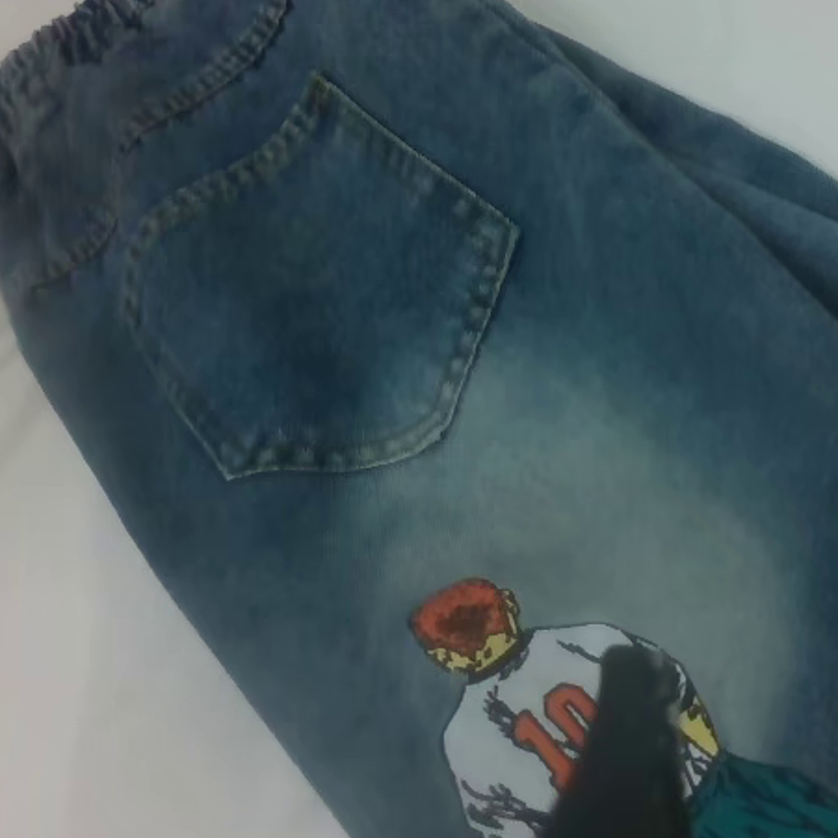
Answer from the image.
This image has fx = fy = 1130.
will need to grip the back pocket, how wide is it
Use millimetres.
102mm

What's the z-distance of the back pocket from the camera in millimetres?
323mm

